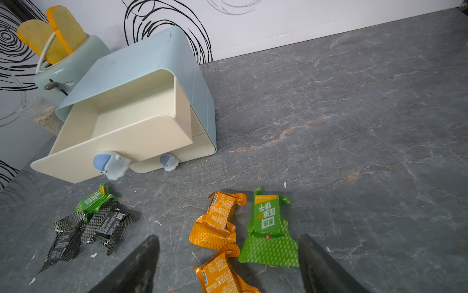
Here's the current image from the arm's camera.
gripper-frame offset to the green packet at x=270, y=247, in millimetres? 47 to the right, 94 down and 58 forward
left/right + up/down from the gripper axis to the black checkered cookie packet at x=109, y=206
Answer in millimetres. 220 to the left and 139 down
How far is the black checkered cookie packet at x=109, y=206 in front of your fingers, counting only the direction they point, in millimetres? 157
